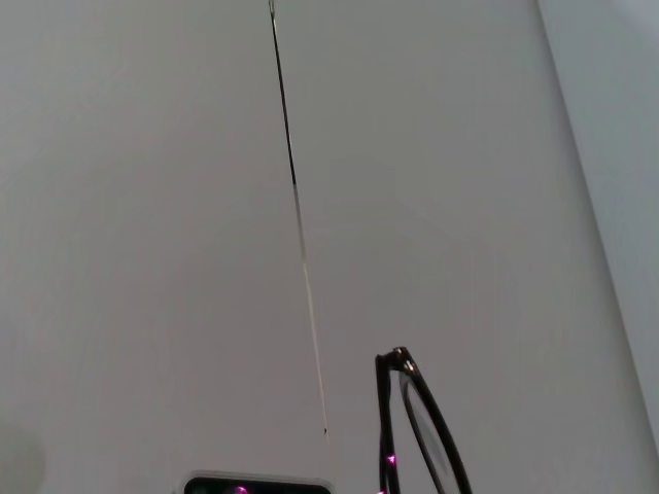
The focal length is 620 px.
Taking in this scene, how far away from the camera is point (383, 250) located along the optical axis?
786 mm

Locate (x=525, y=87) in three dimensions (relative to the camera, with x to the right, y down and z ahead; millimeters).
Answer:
(262, -223, 870)

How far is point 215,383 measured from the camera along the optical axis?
0.72m

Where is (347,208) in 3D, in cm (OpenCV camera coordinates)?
(1.4, -5.1, 79.3)

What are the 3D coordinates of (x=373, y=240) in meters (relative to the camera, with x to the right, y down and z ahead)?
(0.047, -0.010, 0.788)

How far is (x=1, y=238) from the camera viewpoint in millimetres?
723

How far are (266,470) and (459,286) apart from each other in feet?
1.05

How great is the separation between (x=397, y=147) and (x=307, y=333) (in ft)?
0.90

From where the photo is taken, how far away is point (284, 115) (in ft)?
2.67

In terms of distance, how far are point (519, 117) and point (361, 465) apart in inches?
19.75

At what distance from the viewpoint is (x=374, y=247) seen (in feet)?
2.58

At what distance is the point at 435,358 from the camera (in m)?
0.76

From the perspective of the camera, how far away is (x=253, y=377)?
2.380ft

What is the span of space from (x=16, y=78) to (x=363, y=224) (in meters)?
0.46

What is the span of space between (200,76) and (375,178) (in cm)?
26.1

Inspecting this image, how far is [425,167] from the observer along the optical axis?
82.2 cm

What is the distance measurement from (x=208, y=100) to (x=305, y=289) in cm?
27.4

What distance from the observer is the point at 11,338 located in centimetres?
69.8
